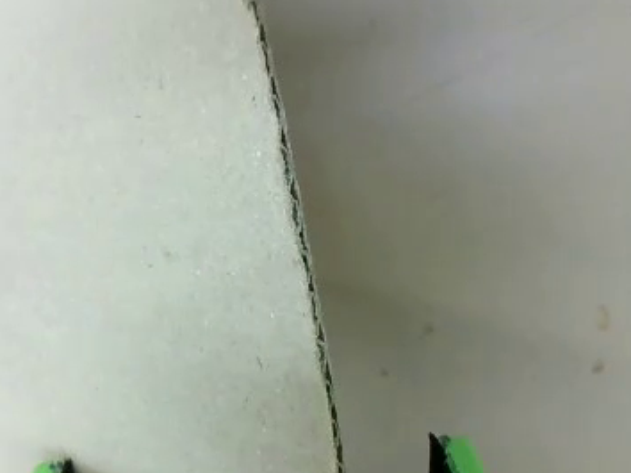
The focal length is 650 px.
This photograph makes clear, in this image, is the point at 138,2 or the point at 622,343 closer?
the point at 138,2

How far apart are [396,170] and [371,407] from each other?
0.10 meters

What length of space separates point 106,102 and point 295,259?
4.3 cm

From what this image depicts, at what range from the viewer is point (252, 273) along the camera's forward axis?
0.11 m

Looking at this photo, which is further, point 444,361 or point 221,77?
point 444,361

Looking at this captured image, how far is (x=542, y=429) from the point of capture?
0.27m

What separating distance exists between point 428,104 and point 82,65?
0.521 feet

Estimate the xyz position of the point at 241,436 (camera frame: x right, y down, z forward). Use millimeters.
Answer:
(-13, 37, 115)

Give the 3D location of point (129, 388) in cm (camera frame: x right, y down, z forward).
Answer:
(-3.6, 2.9, 12.0)

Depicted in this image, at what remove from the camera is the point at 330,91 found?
9.46 inches

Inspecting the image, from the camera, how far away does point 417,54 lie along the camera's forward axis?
0.778 feet

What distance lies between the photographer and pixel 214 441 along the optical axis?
117 mm

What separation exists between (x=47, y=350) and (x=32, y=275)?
0.02 m

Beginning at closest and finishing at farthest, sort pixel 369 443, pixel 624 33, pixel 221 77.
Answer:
pixel 221 77 < pixel 624 33 < pixel 369 443

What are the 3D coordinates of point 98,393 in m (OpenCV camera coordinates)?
(-0.043, 0.031, 0.122)

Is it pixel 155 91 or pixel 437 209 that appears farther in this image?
pixel 437 209

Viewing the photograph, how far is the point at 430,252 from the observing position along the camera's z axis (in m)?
0.25

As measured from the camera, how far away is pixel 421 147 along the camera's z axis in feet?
0.80

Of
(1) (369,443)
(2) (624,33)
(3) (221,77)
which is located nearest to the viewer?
(3) (221,77)

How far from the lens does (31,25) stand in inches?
4.27

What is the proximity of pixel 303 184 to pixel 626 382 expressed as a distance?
0.17 meters

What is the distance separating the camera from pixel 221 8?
9.8 cm
